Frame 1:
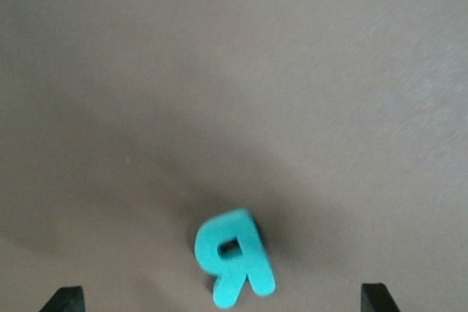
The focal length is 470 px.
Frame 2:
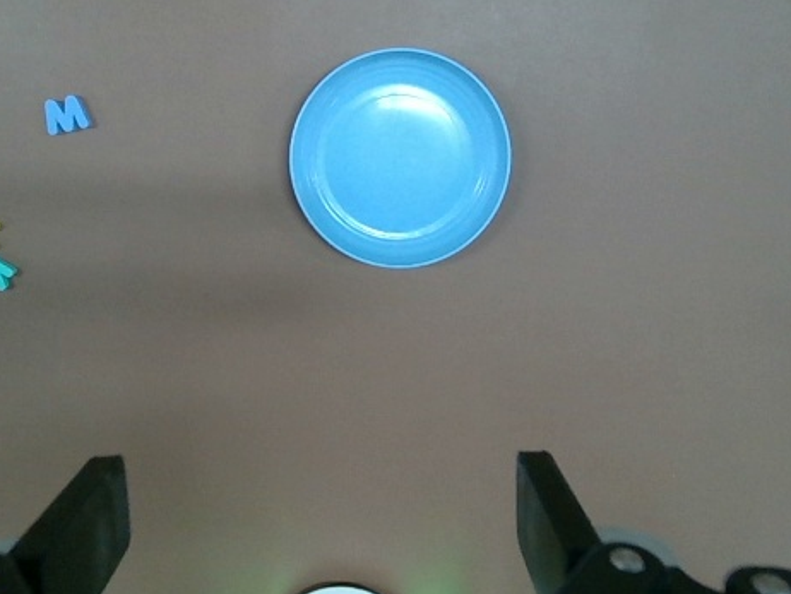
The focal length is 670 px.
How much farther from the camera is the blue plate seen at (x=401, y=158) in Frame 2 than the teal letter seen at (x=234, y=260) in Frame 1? 16.8 in
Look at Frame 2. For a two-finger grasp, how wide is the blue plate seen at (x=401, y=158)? 7.8 in
